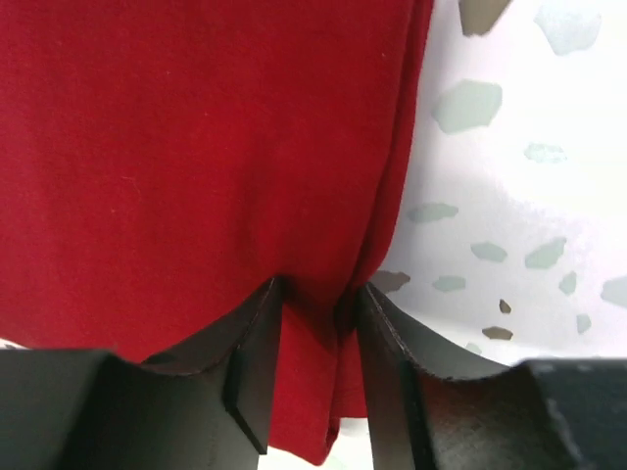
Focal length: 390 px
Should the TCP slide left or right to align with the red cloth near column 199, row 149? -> left
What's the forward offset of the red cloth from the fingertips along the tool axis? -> approx. 0.8 inches
